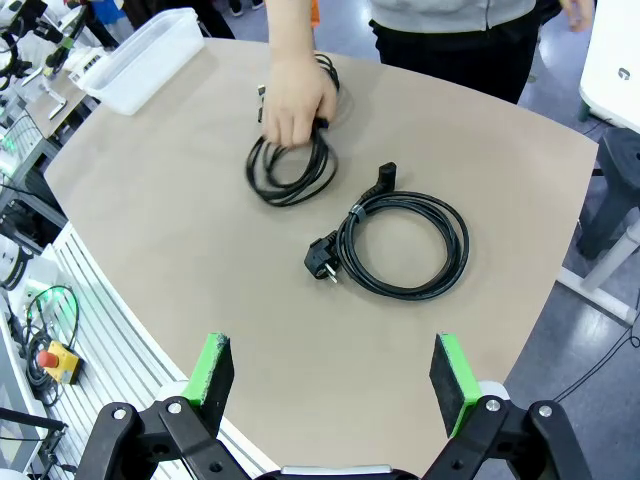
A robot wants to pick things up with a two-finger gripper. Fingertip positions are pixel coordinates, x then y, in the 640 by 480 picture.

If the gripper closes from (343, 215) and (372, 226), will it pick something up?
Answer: Yes

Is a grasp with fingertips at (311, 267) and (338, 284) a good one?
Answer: No

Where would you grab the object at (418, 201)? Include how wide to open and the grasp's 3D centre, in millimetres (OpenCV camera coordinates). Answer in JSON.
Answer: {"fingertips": [[303, 272], [368, 257]], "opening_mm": 83, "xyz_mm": [16, 23, 440]}

